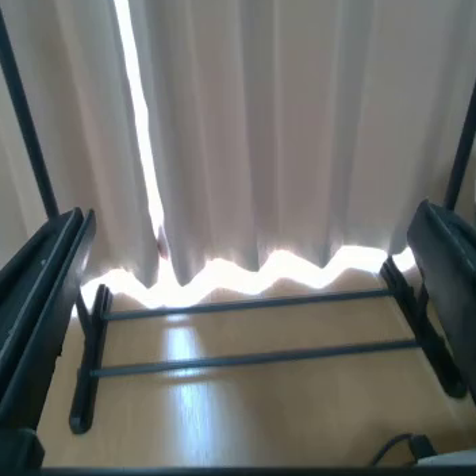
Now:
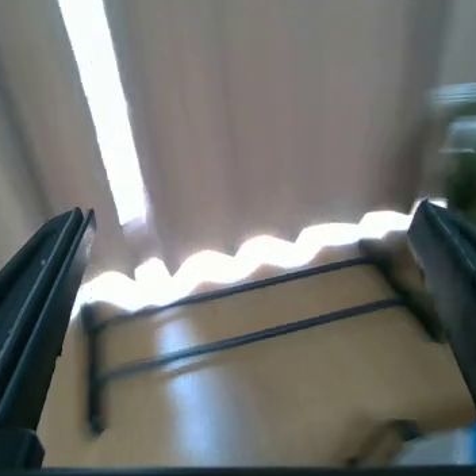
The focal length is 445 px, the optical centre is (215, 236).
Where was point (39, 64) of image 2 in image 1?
[71, 54]
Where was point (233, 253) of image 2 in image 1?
[252, 267]
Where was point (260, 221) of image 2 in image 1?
[283, 236]
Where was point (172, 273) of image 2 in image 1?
[185, 278]
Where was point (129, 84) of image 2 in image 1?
[156, 83]
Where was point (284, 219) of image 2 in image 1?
[308, 238]
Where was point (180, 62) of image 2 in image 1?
[212, 65]
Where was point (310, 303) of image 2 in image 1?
[322, 330]
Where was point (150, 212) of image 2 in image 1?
[168, 215]
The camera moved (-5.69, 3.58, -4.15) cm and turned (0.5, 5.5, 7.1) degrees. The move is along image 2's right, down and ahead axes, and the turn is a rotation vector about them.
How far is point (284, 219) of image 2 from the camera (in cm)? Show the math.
Same point in image 1: (308, 238)
Lens distortion: small
Without the rotation = (308, 238) rotated by (-0.5, -5.5, -7.1) degrees = (264, 233)
Shift in x = 264 - 284 = -20 px
Pixels from centre = 264 - 215 = 49 px
Depth = (focal length · move right - pixels from centre · move ahead) / shift = (445 · (-5.69) - 49 · (-4.15)) / (-20) = (-2532.05 - (-203.35)) / (-20) = -2328.7 / (-20) = 116.4 cm
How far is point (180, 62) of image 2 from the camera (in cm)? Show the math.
Same point in image 1: (212, 65)
Lens distortion: small
Without the rotation = (212, 65) rotated by (-0.5, -5.5, -7.1) degrees = (148, 73)
Shift in x = 148 - 180 = -32 px
Pixels from centre = 148 - 215 = -67 px
Depth = (focal length · move right - pixels from centre · move ahead) / shift = (445 · (-5.69) - (-67) · (-4.15)) / (-32) = (-2532.05 - 278.05) / (-32) = -2810.1 / (-32) = 87.8 cm
